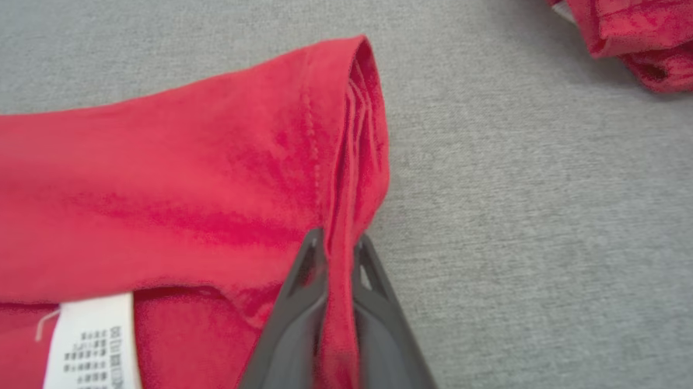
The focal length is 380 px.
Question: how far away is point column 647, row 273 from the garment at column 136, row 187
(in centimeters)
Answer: Somewhere around 17.4 cm.

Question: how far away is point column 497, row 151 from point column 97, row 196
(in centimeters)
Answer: Somewhere around 15.1 cm.

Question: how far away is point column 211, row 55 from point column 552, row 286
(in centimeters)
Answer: Somewhere around 18.0 cm.

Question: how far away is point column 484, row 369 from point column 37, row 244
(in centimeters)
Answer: Somewhere around 15.0 cm.

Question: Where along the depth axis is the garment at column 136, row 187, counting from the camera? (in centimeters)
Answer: Its depth is about 13.0 cm.

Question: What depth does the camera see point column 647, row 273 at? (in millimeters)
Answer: I'd estimate 129 mm.

